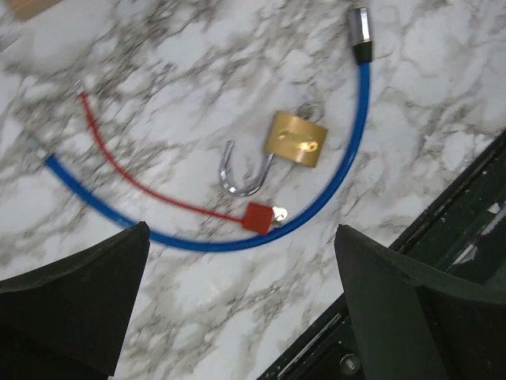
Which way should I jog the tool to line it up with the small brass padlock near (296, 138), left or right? Right.
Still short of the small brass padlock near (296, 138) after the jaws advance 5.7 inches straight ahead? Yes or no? Yes.
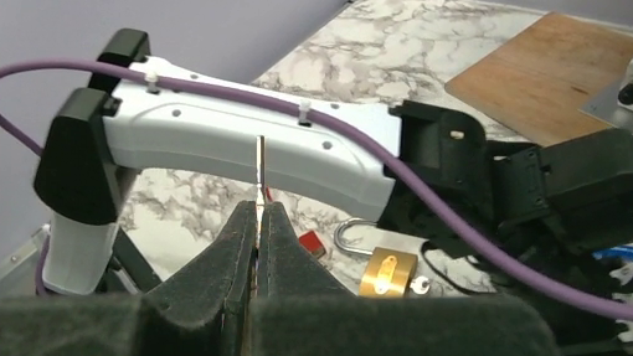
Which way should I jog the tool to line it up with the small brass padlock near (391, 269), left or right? Right.
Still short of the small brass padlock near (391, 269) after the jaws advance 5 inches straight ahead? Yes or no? Yes.
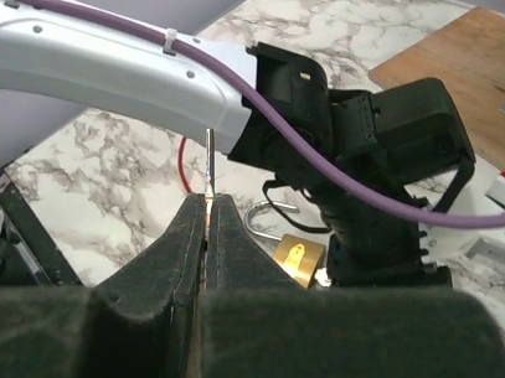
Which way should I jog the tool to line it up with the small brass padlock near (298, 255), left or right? Right.
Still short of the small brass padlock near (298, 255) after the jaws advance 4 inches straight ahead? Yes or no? Yes.
